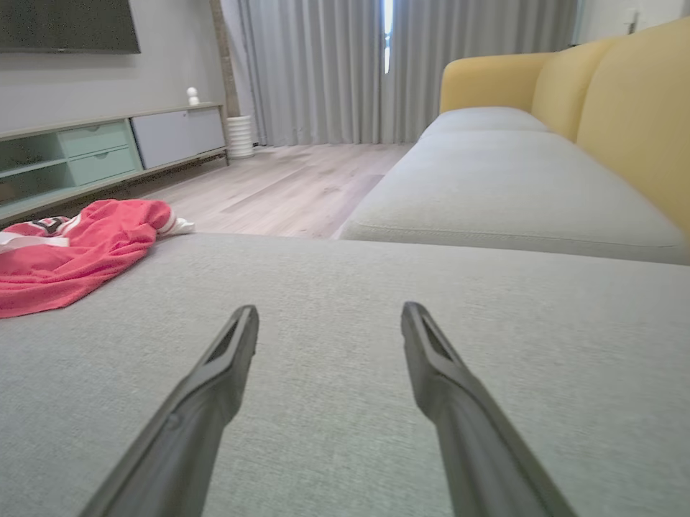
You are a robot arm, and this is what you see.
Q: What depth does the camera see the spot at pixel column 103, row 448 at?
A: 19.8 cm
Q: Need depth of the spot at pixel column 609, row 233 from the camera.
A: 55.1 cm
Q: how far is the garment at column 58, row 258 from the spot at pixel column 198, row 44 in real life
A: 340.5 cm
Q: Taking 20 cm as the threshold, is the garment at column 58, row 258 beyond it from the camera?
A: Yep
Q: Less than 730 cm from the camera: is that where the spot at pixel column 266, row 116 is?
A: Yep
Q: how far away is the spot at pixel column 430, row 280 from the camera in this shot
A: 34.7 cm
